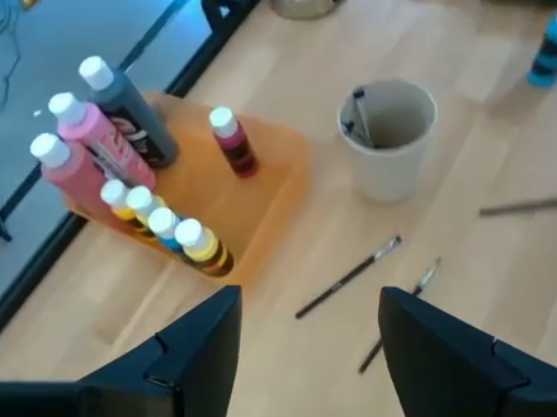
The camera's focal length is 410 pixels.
**Suppose the picture is rotated 270 degrees clockwise. Is the cup then in the bottom or top half?**
top

**If this image were projected onto a thin screen and watched from behind the screen, would the cup appear to the left or right of the magenta paint bottle @ column 85, row 127?**
left

